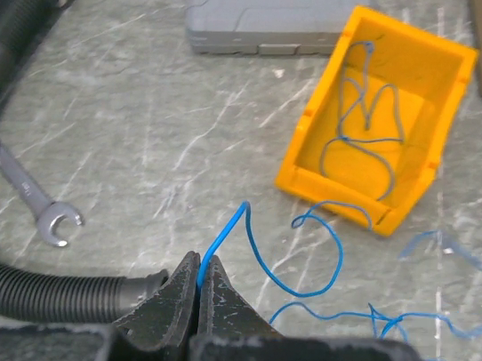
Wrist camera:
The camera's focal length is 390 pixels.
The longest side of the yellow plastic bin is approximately 17.2 cm.
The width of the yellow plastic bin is 12.0 cm.
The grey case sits 39.1 cm from the camera.
